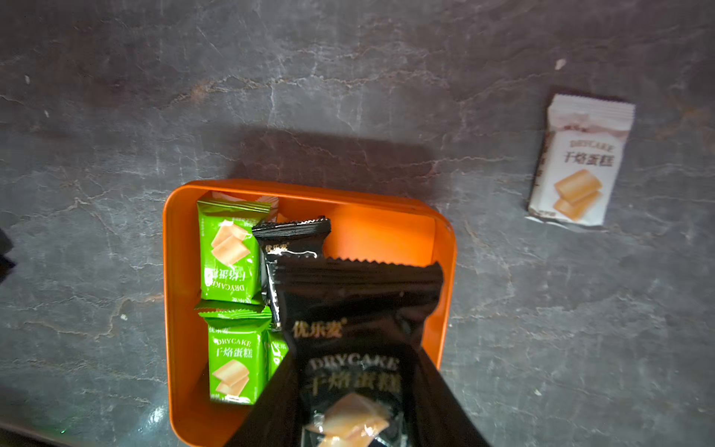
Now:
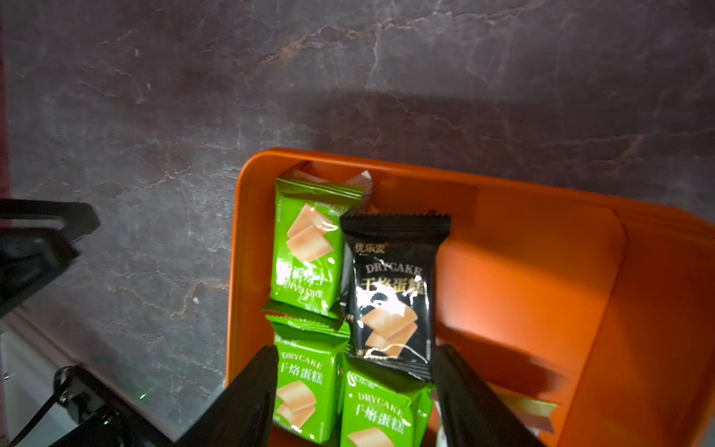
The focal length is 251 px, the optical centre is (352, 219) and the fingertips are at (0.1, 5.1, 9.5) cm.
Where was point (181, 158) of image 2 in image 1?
[94, 184]
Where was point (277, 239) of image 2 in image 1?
[203, 250]
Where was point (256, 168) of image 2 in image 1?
[179, 198]
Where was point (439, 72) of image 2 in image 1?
[319, 117]
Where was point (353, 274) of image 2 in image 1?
[267, 268]
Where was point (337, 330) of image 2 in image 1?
[260, 312]
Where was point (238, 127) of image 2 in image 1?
[155, 155]
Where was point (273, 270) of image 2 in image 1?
[202, 276]
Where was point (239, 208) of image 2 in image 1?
[167, 230]
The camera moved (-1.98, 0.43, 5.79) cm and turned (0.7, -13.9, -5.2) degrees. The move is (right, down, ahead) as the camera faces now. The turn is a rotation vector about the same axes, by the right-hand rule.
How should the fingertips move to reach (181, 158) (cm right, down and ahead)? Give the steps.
Match in image 1: (94, 184)
Lens distortion: small
With the camera's turn undone = (94, 184) rotated by (-0.7, 13.9, 5.2) degrees = (199, 176)
Parallax in x = 199 - 181 = 18 px
Pixels from centre = 199 - 352 = -153 px
Depth = (focal length · move right - pixels from centre · move ahead) / parallax = (251 · (-1.98) - (-153) · 5.79) / 18 = (-496.98 - (-885.87)) / 18 = 388.89 / 18 = 21.6 cm
Right of the camera ≈ -14.8 cm
Down from the camera ≈ -4.9 cm
Offset = (right, down, depth) - fingertips = (-14.8, -4.9, 21.6) - (0.1, 5.1, 9.5) = (-14.9, -10.0, 12.1) cm
Is that point where the fingertips would close? no
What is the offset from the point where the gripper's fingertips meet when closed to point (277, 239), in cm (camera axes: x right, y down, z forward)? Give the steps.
Match in image 1: (203, 250)
Lens distortion: small
With the camera's turn undone = (203, 250) rotated by (-0.7, 13.9, 5.2) degrees = (274, 240)
Parallax in x = 274 - 277 = -3 px, too small to triangulate
Estimated depth ≈ 15.1 cm
Right of the camera = (x - centre x) · depth / focal length = (277 - 352) · 15.1 / 251 = -4.5 cm
Down from the camera = (y - centre y) · depth / focal length = (239 - 219) · 15.1 / 251 = 1.2 cm
Offset = (right, down, depth) - fingertips = (-4.5, 1.2, 15.1) - (0.1, 5.1, 9.5) = (-4.6, -3.9, 5.6) cm
Is that point where the fingertips would close? no
